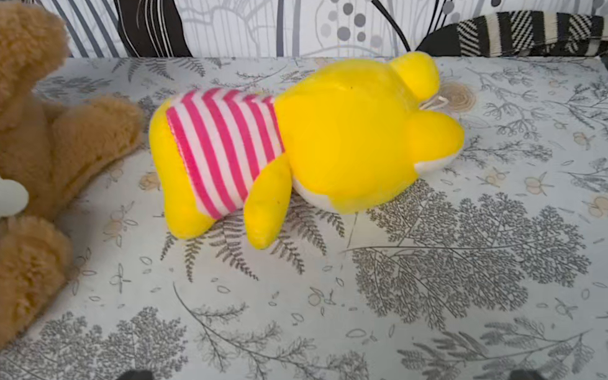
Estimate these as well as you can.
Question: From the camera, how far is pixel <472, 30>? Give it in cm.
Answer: 38

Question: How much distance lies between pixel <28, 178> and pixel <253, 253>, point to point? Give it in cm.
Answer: 15

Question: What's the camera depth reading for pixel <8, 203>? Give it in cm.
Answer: 26

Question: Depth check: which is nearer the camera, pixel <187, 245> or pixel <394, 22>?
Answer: pixel <187, 245>

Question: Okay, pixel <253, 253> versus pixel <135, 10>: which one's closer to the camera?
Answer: pixel <253, 253>

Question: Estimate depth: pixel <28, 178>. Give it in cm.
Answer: 28

